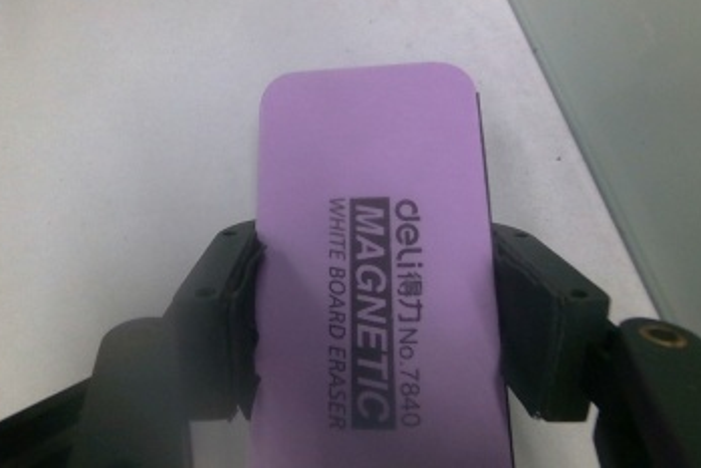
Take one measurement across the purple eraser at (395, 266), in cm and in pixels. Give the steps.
Physical span ≈ 4.1 cm
Edge pixels: (262, 266), (491, 266)
Span in the image = 491 - 262 = 229 px
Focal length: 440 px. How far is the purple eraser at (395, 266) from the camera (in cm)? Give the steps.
Distance from the camera = focal length * physical span / span in the image = 440 * 4.1 / 229 = 7.9 cm
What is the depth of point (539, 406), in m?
0.070
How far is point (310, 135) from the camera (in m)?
0.086
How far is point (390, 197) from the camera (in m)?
0.080
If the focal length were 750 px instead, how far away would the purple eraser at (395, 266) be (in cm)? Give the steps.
Distance from the camera = focal length * physical span / span in the image = 750 * 4.1 / 229 = 13.4 cm
